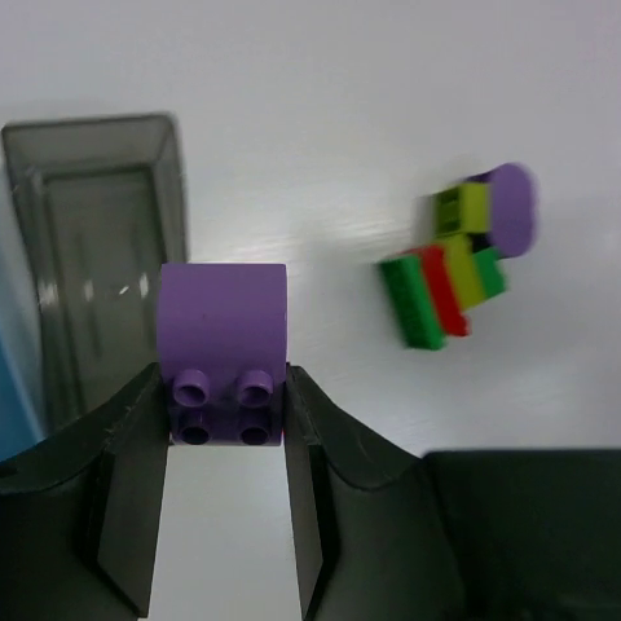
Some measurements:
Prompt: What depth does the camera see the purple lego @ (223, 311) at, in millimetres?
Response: 123

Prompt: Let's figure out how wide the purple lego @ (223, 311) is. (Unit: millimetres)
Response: 32

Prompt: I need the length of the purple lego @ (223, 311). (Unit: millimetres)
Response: 49

